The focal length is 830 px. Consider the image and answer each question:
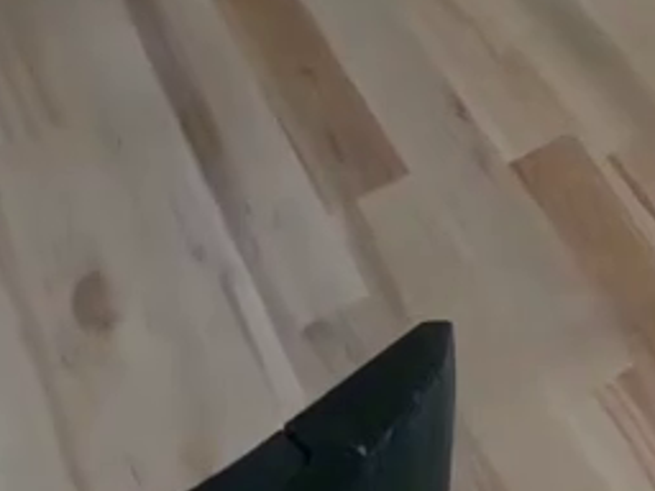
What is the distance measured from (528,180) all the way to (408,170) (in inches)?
2.33

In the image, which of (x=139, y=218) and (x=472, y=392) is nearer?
(x=472, y=392)

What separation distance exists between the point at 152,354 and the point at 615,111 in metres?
0.248

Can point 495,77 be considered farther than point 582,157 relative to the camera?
Yes

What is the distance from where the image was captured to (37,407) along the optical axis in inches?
15.05

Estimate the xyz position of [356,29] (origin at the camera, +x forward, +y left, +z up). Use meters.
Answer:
(0.460, -0.018, 0.119)

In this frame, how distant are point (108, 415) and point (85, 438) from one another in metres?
0.012

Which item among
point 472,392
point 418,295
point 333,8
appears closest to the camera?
point 472,392

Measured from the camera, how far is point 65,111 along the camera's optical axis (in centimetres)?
46.4

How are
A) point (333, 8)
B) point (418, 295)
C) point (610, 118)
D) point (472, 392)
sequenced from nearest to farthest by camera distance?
point (472, 392)
point (418, 295)
point (610, 118)
point (333, 8)

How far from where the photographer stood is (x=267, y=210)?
1.350 ft

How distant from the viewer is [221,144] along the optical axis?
436 millimetres

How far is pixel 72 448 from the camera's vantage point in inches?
14.57

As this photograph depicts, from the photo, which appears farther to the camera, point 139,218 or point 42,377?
point 139,218

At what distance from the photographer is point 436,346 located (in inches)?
3.84

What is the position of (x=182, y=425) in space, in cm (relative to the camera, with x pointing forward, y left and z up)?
(36.5, 5.6, -7.4)

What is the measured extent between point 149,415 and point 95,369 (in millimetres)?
34

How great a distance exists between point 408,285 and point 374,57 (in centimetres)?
13.9

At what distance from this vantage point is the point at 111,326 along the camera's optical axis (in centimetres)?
39.5

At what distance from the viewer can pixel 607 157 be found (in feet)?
1.285

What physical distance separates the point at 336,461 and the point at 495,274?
312 mm

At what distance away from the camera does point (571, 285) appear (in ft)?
1.187

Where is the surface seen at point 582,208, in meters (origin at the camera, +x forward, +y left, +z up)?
(0.380, -0.121, 0.017)
